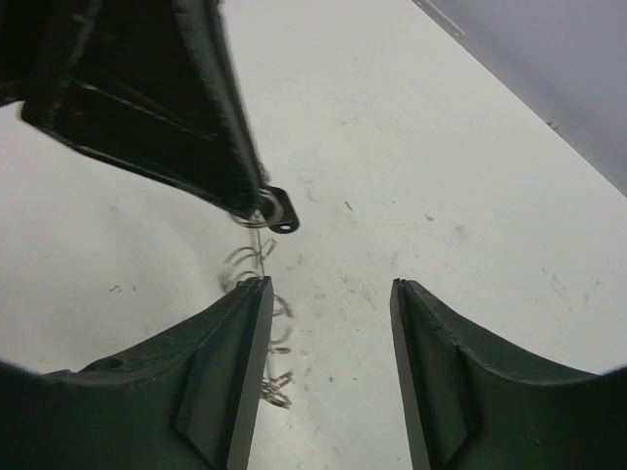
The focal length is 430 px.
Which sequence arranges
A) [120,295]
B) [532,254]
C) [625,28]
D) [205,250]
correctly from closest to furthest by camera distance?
1. [120,295]
2. [205,250]
3. [532,254]
4. [625,28]

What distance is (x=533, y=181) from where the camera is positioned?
0.53m

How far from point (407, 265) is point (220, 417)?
0.36 meters

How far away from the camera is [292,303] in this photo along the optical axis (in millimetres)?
391

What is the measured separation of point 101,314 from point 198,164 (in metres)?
0.25

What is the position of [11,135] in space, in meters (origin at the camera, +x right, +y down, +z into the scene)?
(-0.300, -0.099, 0.438)

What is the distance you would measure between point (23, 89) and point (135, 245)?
10.79 inches

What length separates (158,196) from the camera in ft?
1.41

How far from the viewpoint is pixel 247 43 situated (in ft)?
1.88

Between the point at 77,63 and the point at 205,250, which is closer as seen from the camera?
the point at 77,63

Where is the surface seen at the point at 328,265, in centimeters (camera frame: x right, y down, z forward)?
(1.6, 3.0, 41.8)

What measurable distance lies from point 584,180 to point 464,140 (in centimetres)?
17.3

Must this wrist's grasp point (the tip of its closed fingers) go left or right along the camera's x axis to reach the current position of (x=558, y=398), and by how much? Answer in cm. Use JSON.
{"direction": "right", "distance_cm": 1.9}

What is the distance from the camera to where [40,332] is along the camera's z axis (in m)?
0.35

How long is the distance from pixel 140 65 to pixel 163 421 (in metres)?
0.12

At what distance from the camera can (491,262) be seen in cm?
45.2

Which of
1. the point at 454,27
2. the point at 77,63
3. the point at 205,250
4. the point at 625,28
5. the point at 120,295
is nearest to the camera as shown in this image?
the point at 77,63

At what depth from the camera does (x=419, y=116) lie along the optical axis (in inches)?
21.98

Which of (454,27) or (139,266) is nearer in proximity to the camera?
(139,266)

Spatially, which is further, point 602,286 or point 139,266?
point 602,286

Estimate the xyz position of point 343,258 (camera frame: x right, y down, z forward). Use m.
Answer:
(0.030, 0.023, 0.425)

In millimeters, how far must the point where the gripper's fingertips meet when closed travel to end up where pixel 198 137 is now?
73

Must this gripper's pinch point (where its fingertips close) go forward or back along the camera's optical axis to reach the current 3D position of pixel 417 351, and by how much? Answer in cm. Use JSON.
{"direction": "back", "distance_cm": 4.4}

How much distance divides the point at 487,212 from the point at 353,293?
20.3cm

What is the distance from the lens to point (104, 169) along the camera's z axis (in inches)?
17.07

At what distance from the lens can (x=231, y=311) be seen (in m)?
0.11

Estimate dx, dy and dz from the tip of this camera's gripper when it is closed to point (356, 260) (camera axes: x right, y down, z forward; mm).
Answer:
(37, 8, 276)
